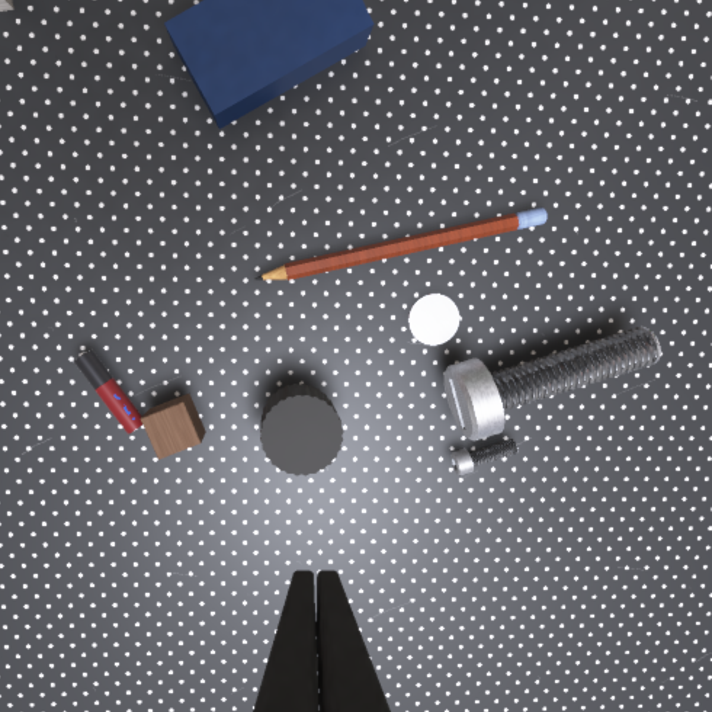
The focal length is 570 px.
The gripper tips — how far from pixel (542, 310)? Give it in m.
0.227 meters.
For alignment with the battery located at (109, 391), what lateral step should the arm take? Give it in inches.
Left 3.7 inches.
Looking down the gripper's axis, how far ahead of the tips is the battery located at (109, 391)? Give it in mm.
165 millimeters.
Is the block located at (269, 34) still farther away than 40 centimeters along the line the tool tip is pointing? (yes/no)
No.
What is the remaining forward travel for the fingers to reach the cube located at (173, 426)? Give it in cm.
15.4 centimeters.
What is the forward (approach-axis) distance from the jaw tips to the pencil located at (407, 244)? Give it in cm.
18.2 centimeters.
